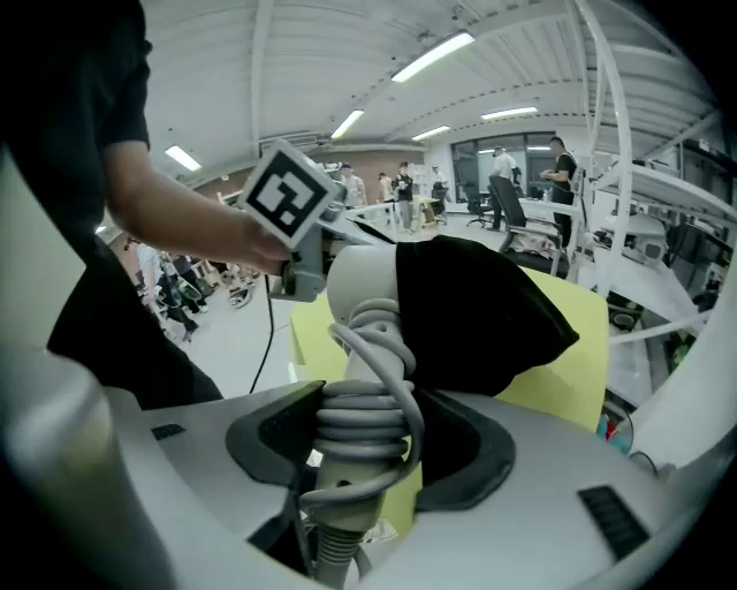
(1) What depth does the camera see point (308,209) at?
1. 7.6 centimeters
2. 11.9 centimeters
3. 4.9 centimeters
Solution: 2
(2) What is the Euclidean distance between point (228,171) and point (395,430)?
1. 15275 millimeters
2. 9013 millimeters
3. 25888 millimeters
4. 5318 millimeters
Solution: 4
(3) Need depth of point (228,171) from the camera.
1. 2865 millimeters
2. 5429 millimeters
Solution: 1
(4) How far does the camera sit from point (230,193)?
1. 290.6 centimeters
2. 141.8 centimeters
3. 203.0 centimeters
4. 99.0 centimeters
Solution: 1
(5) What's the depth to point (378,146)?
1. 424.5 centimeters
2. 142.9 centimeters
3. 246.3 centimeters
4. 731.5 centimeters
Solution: 1
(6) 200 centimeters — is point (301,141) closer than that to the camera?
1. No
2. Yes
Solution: 1
